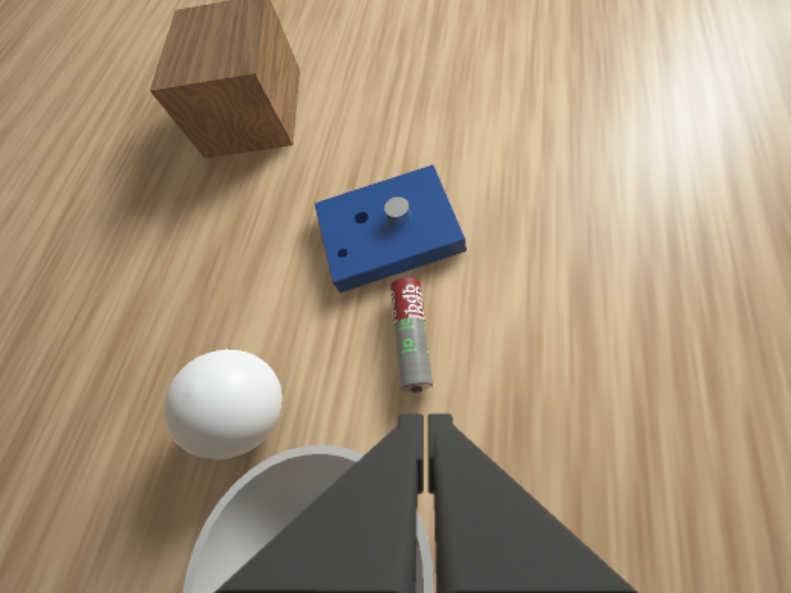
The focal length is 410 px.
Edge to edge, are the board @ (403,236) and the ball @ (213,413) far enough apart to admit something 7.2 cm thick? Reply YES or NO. NO
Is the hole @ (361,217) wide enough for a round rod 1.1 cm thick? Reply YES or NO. NO
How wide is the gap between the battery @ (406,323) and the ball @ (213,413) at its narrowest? 4.9 cm
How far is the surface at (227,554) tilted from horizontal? 66°
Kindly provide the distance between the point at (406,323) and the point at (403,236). 4.8 cm
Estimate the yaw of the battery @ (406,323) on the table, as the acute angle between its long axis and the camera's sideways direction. 85°
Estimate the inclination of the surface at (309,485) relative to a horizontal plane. 49°
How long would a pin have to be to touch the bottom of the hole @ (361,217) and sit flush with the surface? 0.4 cm
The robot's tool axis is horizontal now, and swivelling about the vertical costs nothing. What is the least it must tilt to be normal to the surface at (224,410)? 54°
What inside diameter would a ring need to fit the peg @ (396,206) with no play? 1.2 cm
